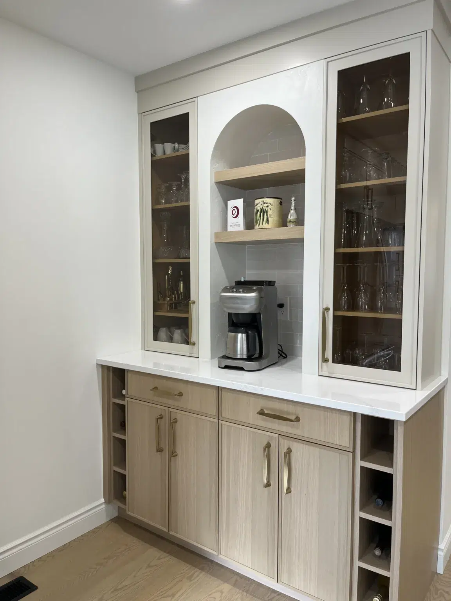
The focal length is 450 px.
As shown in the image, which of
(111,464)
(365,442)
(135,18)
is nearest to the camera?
(365,442)

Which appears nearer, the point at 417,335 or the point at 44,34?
the point at 417,335

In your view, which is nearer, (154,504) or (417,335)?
(417,335)

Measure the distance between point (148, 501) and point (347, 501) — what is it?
1144 mm

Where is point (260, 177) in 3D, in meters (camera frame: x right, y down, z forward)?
(0.19, -0.65, 2.36)

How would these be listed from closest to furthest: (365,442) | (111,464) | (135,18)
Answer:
(365,442), (135,18), (111,464)

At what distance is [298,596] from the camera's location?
190cm

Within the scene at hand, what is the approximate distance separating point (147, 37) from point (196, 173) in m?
0.71

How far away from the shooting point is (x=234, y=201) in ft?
8.09

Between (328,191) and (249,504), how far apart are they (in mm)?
1459

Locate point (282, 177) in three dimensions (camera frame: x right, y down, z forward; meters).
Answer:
(0.30, -0.65, 2.35)

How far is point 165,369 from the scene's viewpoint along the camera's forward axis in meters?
2.25

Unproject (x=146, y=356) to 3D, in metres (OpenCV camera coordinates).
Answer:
(-0.46, 0.33, 2.62)

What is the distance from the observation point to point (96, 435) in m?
2.54

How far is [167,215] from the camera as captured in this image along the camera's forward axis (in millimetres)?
2676

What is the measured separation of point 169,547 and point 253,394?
105cm

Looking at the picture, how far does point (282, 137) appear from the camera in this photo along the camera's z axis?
2588 mm

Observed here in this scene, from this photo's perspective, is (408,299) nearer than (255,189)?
Yes

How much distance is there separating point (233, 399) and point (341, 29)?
5.63ft

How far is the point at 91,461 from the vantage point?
2.52m

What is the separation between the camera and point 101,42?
2.30 metres

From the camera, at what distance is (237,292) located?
2225 millimetres

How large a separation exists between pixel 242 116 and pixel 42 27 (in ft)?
3.43
